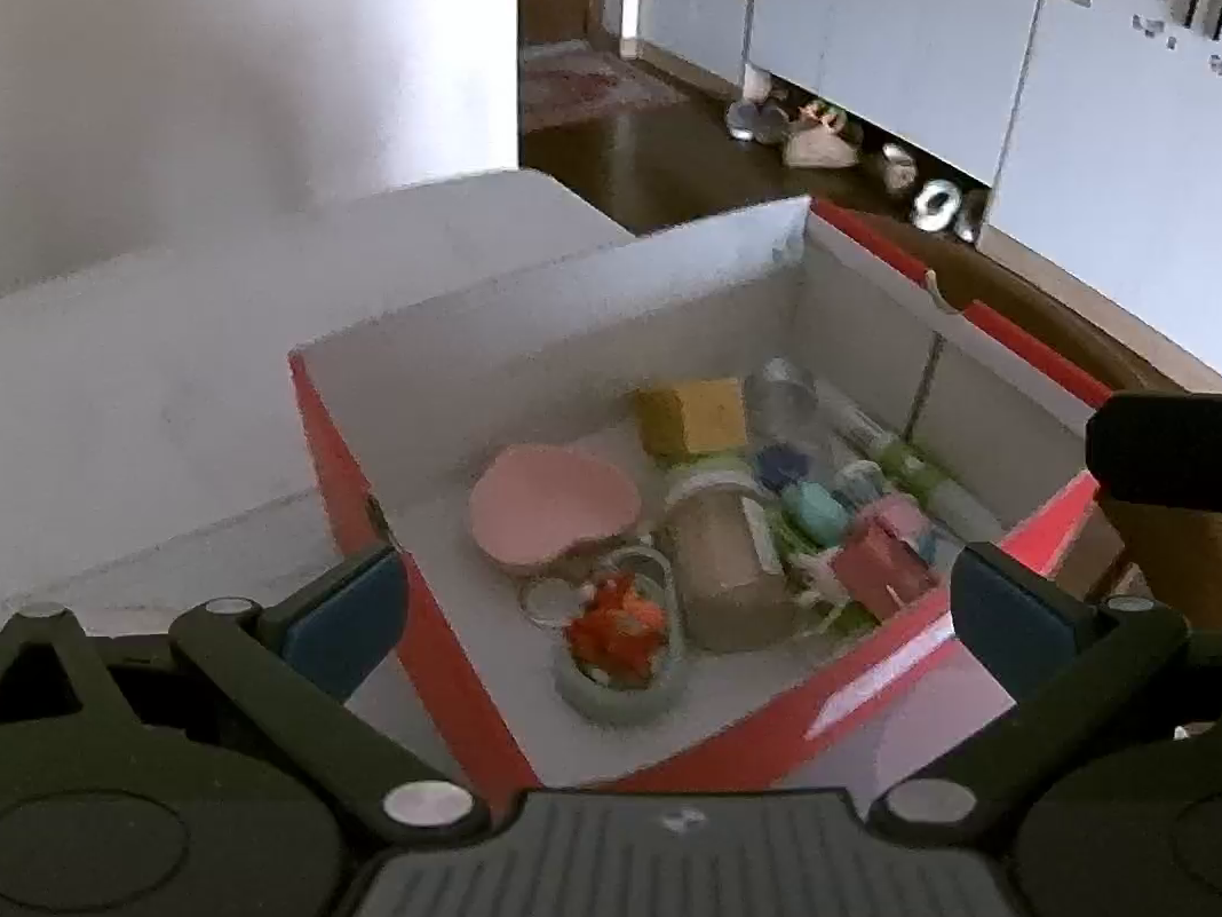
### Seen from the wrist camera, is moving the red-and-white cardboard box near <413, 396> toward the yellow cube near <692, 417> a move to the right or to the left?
Right.

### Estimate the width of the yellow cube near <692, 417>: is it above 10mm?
Yes.

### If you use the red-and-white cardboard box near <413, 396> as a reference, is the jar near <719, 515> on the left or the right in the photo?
Right.

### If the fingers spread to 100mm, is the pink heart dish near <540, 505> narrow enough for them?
Yes.

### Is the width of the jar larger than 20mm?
Yes.

